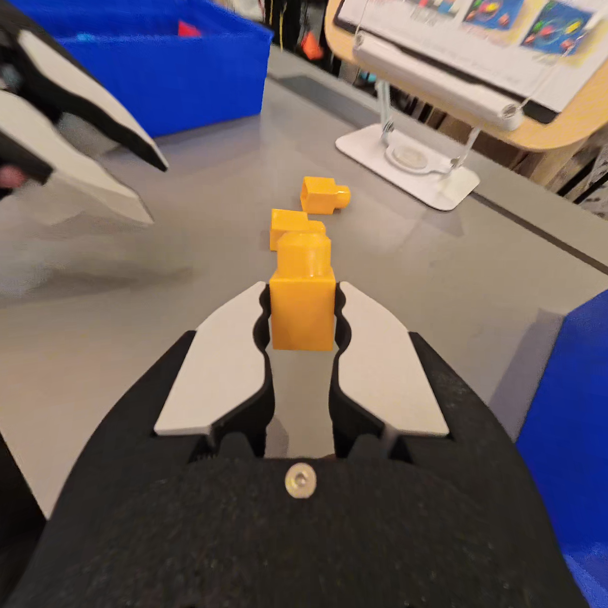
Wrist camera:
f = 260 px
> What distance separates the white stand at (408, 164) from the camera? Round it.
42cm.
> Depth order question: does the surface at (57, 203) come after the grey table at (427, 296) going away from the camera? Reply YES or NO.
NO.
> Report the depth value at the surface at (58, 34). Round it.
35cm.
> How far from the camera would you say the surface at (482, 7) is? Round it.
26cm.
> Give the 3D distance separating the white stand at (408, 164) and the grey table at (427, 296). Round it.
26cm.
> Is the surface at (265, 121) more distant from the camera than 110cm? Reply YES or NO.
NO.
